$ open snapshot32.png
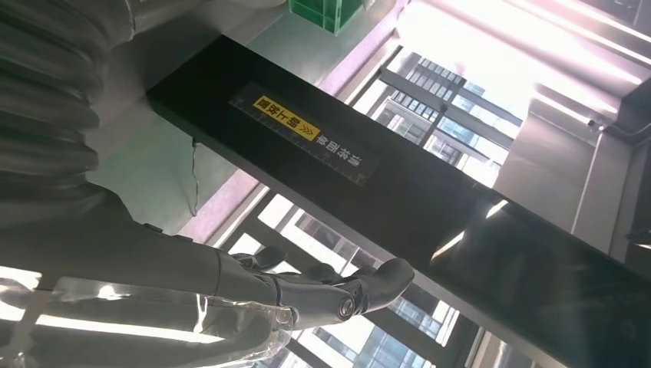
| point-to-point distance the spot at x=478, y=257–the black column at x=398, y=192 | 110 millimeters |
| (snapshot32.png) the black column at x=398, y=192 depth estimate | 379 millimeters |
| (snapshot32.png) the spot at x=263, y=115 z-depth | 414 millimeters |
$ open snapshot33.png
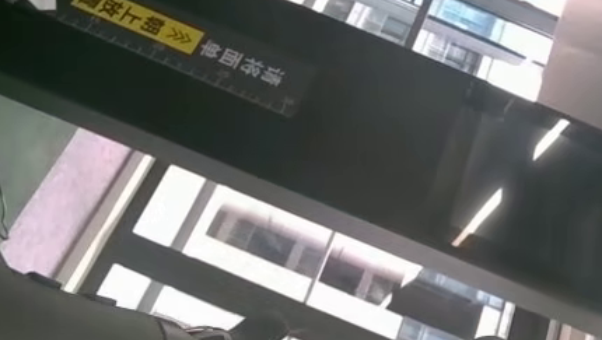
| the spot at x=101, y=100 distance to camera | 406 millimeters |
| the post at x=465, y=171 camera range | 402 millimeters |
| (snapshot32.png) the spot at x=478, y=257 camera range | 353 millimeters |
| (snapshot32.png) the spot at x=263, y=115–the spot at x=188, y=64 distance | 134 millimeters |
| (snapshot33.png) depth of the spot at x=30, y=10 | 432 millimeters |
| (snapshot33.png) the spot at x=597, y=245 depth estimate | 389 millimeters |
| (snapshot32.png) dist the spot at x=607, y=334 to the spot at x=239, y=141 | 442 millimeters |
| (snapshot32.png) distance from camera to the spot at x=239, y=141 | 394 millimeters |
